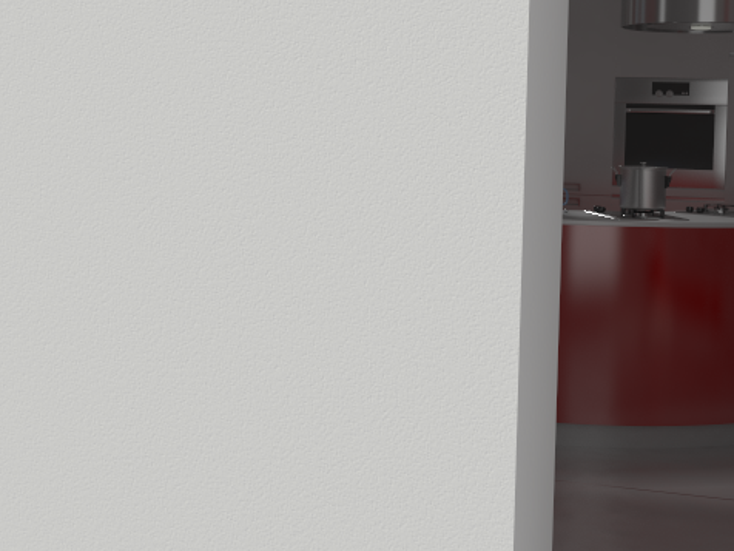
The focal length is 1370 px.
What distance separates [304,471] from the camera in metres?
2.00

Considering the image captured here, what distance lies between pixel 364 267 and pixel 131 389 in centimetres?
42

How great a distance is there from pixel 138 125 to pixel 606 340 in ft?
11.6

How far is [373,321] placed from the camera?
76.4 inches

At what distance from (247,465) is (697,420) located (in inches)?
144

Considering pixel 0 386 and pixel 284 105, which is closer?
pixel 284 105

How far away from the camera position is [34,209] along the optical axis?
2.10 meters

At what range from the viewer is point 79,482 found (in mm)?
2116

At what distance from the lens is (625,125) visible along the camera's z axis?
751 cm

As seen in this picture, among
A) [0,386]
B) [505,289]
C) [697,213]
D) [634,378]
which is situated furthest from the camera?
[697,213]

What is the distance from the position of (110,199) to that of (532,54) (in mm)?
671

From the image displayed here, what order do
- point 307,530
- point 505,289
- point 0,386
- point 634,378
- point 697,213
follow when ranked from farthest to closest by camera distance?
point 697,213, point 634,378, point 0,386, point 307,530, point 505,289

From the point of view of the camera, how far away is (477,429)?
1.91m

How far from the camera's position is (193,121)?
2.00 meters

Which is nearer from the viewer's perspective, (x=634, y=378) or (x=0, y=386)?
(x=0, y=386)

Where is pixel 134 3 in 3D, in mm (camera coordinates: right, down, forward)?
(-347, -405, 2011)

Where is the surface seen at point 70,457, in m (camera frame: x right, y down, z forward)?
(-0.46, 0.28, 2.12)

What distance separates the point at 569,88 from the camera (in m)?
7.58

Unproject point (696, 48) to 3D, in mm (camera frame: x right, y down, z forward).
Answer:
(1774, -1223, 7351)

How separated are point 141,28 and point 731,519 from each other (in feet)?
10.1

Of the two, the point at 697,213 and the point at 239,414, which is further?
the point at 697,213

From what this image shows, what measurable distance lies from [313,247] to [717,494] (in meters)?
3.16

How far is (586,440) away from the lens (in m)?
5.38
